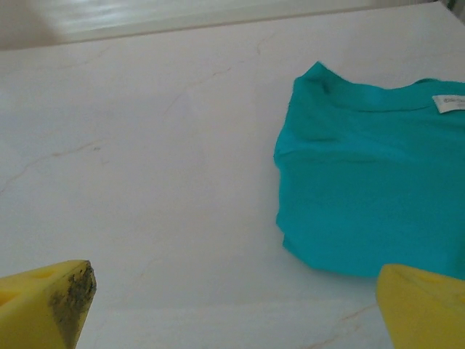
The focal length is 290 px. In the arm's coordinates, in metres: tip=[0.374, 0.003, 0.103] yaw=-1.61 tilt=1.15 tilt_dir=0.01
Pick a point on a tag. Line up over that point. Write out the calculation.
Tag: at (450, 103)
Where the gripper would land: (251, 331)
Gap right in the picture ~ 0.140 m
Gap up in the picture ~ 0.124 m
Picture right, in the arm's axes = (cos(yaw), sin(yaw)) = (cos(-1.61), sin(-1.61)) = (-0.039, -0.999)
Picture up, in the arm's axes = (-sin(yaw), cos(yaw)) = (0.999, -0.039)
Move = gap right * picture right + gap up * picture up = 0.140 * (-0.039, -0.999) + 0.124 * (0.999, -0.039) = (0.118, -0.145) m
Target = tip + move = (0.374, 0.003) + (0.118, -0.145) = (0.492, -0.142) m
Distance to move = sqrt(0.118**2 + (-0.145)**2) = 0.187 m
Lined up to begin with (within 0.02 m)? 0.187 >= 0.02, so no
